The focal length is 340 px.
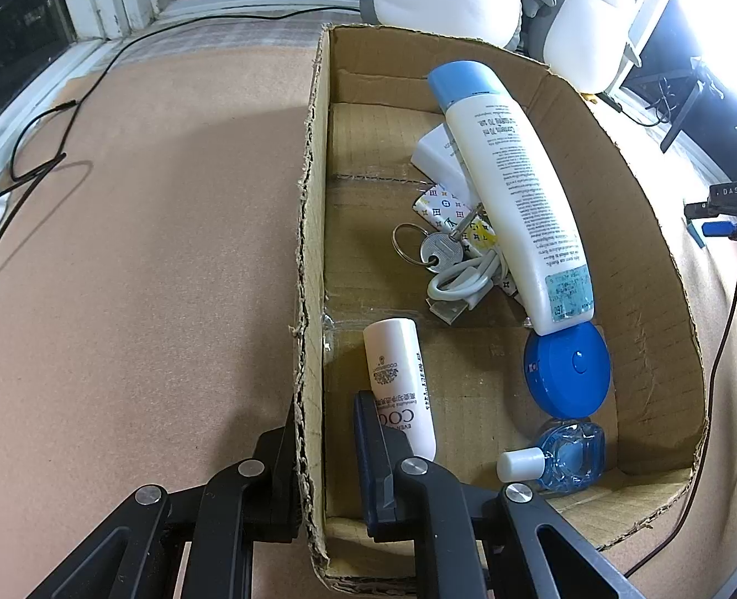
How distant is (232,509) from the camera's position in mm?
59

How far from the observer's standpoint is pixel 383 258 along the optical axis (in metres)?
0.160

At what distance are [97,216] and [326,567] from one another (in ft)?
0.695

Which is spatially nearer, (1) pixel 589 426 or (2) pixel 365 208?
(1) pixel 589 426

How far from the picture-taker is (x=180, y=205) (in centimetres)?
16.3

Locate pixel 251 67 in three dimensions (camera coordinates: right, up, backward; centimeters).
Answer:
(-9.4, 20.1, -23.1)

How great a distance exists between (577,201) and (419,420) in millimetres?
174

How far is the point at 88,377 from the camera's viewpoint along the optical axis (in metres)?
0.118

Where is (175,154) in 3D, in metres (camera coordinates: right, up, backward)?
(-0.120, 0.094, -0.178)

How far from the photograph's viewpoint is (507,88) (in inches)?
7.87

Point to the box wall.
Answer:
[306,368]

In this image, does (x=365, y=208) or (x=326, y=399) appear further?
(x=365, y=208)

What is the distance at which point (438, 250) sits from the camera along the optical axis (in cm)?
16.0

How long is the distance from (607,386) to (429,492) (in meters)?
0.119

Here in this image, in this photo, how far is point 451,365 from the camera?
141 mm

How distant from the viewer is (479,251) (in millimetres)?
155
